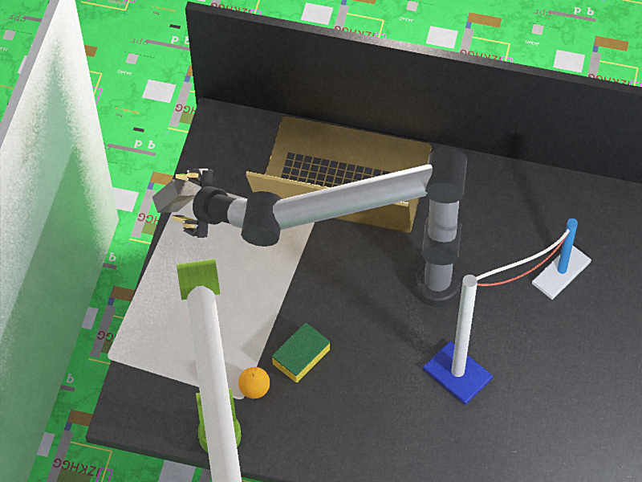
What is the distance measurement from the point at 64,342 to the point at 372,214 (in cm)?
97.6

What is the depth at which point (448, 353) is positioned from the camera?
3.562 m

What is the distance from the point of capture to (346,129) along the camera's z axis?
3.844m

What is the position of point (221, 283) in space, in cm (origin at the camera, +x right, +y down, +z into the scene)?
(-20.7, 8.7, 366.5)

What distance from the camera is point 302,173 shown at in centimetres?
378.6

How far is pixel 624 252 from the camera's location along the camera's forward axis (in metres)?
3.697

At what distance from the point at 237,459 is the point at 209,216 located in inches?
22.76

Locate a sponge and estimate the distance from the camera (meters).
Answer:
[301,352], 3.543 meters

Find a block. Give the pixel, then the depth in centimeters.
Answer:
(174, 196), 344.5 centimeters

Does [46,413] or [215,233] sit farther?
[46,413]

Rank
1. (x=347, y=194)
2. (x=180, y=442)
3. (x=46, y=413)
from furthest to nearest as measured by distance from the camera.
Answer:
(x=46, y=413) → (x=180, y=442) → (x=347, y=194)

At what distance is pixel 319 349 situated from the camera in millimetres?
3545

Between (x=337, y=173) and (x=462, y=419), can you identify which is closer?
(x=462, y=419)

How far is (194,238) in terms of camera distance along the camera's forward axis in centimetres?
371.9

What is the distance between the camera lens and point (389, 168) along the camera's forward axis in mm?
3792

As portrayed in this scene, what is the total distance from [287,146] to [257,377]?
1.907 ft

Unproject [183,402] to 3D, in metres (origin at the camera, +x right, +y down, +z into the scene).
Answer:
(-0.274, 0.322, 3.527)

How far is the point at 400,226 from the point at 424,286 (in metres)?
0.147

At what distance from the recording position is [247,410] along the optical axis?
3517mm
